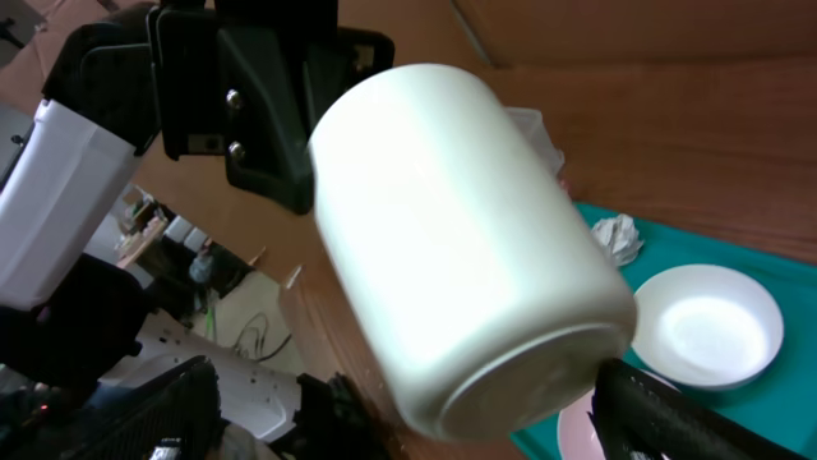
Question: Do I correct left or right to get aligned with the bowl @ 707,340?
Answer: Right, as far as I can tell.

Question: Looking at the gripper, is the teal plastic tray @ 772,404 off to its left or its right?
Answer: Hmm, right.

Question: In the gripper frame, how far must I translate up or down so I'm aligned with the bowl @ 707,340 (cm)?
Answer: The TCP, moving up or down in the gripper's own frame to center on the bowl @ 707,340, needs to go 18.8 centimeters down.

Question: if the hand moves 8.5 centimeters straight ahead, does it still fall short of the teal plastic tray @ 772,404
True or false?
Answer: true

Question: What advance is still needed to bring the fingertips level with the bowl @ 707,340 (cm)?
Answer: That'd be 24.1 centimeters.

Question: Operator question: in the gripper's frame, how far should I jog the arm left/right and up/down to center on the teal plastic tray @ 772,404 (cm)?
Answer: It's 31.0 centimeters right and 20.9 centimeters down in the gripper's frame.

